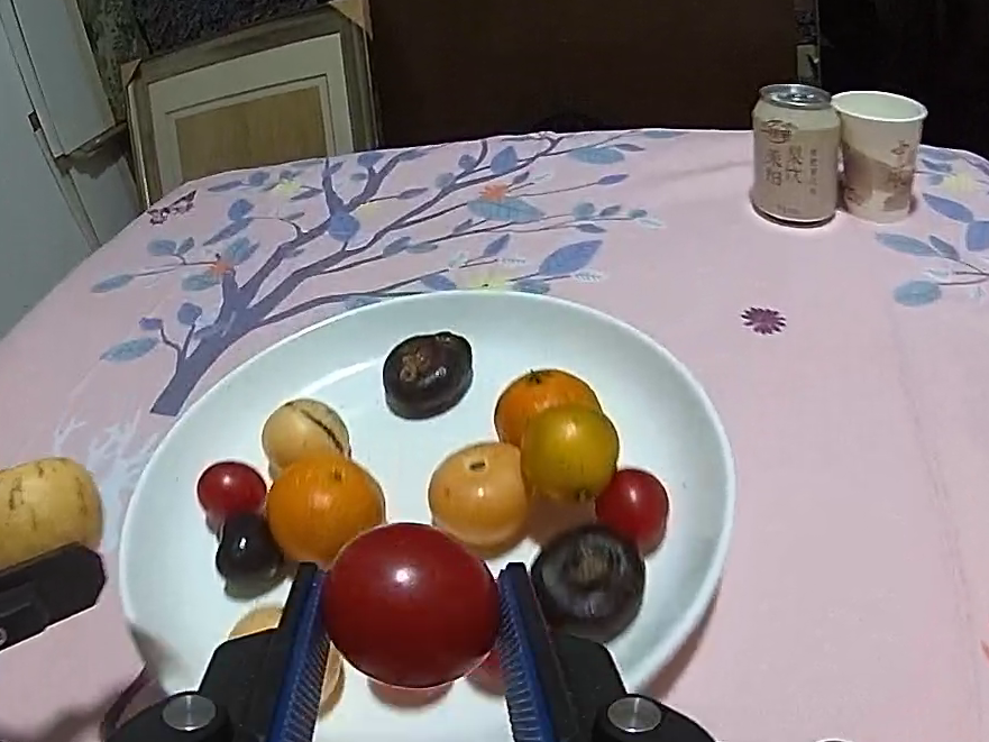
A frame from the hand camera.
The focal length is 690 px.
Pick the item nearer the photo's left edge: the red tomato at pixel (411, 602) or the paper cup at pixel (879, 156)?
The red tomato.
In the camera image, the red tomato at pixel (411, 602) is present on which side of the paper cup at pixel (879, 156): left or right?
Left.
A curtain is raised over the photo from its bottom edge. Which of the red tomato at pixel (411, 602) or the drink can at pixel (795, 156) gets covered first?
The red tomato.
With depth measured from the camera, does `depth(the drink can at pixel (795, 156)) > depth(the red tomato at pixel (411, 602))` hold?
Yes.
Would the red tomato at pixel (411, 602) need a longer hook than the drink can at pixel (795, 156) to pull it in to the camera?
No.
